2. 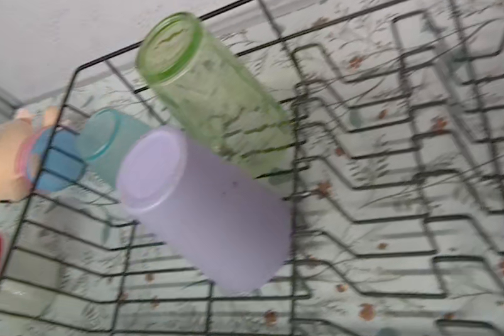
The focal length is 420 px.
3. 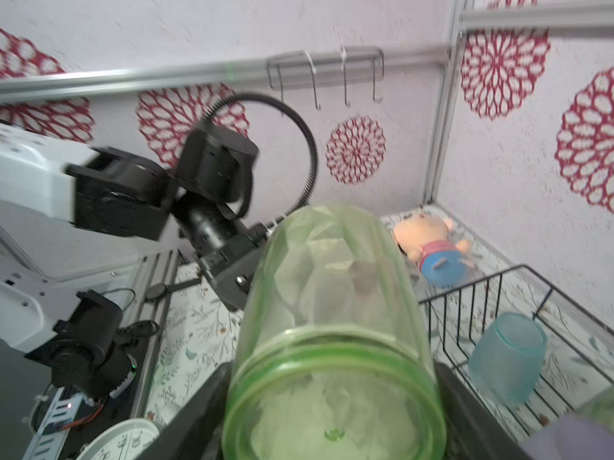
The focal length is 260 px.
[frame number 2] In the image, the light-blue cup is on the left.
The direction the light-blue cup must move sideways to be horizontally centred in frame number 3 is left.
